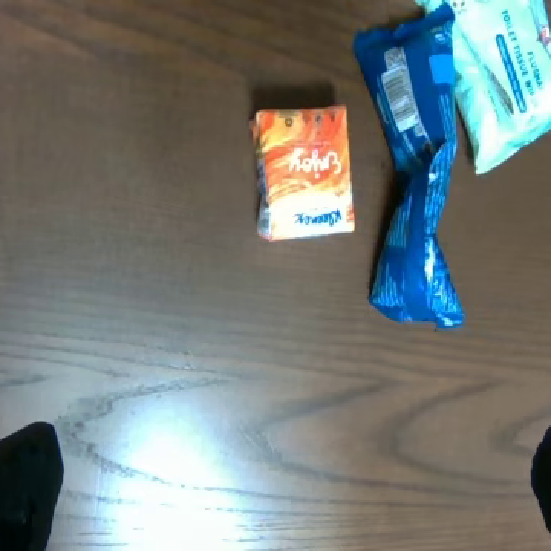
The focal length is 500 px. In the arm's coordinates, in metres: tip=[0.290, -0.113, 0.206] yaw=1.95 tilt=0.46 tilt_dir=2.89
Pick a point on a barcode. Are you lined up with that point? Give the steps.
Barcode: pixel (398, 86)
Where the gripper would land: (193, 299)
Offset right in the image ≈ 0.116 m
Offset up in the image ≈ 0.127 m
Image right, in the arm's axes = (cos(yaw), sin(yaw)) = (cos(1.95), sin(1.95)) = (-0.370, 0.929)
Image up, in the arm's axes = (-sin(yaw), cos(yaw)) = (-0.929, -0.370)
Move = offset right × image right + offset up × image up = 0.116 × (-0.370, 0.929) + 0.127 × (-0.929, -0.370) = (-0.161, 0.061) m
Goal = tip + move = (0.290, -0.113) + (-0.161, 0.061) = (0.129, -0.052) m
Length of the move = √((-0.161)² + 0.061²) = 0.172 m
Lined up (within 0.02 m)? 0.172 ≥ 0.02, so no
